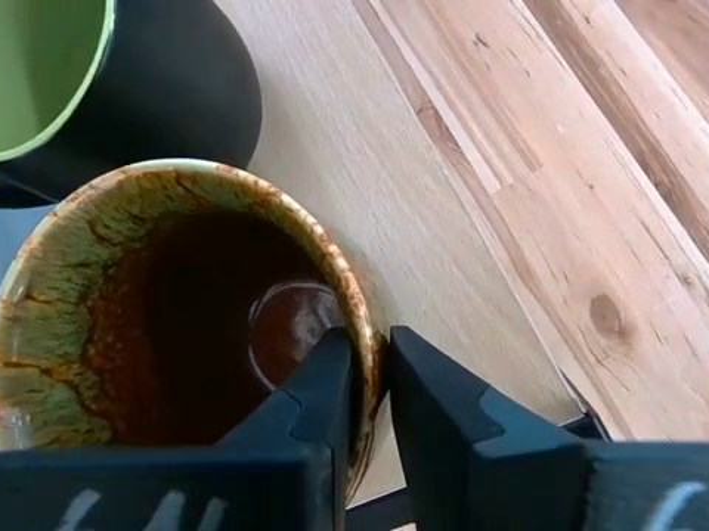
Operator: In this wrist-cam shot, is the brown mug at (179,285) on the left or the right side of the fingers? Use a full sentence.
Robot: To center on the brown mug at (179,285), the arm must translate left.
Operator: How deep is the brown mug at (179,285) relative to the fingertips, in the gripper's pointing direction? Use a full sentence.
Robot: The along-axis distance from the fingertips to the brown mug at (179,285) works out to 1.8 in.
